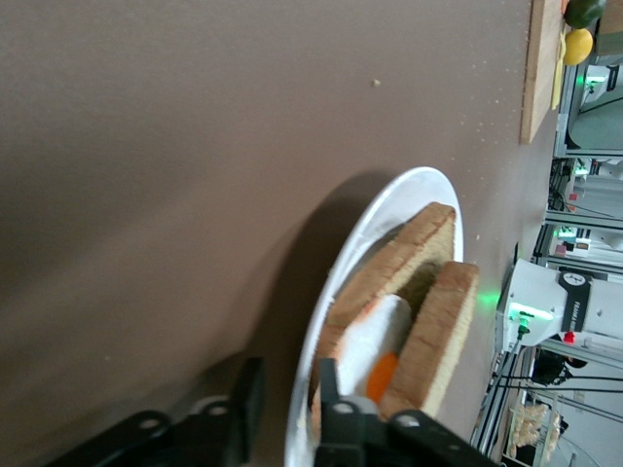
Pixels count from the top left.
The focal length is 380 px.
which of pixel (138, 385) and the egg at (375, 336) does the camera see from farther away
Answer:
egg at (375, 336)
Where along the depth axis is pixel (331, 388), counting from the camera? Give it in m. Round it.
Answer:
0.13
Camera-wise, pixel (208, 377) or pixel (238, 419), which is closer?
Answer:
pixel (238, 419)
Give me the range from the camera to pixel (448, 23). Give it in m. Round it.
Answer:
0.30
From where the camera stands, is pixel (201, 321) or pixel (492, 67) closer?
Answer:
pixel (201, 321)
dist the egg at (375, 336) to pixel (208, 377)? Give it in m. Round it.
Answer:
0.09
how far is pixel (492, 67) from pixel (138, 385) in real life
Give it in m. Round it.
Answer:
0.47
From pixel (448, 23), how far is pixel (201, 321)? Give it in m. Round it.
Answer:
0.29
